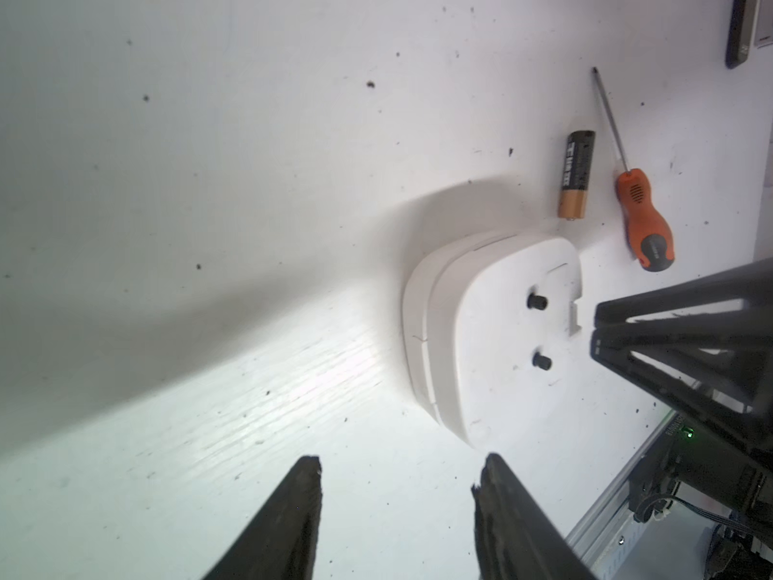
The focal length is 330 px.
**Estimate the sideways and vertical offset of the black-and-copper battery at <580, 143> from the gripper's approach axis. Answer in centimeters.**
right: 10.4cm; up: 7.2cm

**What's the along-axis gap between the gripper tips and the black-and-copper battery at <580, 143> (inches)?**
approx. 5.7in

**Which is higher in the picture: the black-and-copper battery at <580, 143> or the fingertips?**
the black-and-copper battery at <580, 143>

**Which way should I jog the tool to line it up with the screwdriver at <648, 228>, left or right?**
right

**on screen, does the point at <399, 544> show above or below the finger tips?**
below

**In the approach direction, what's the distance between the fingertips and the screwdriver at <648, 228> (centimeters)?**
approx. 17.1cm

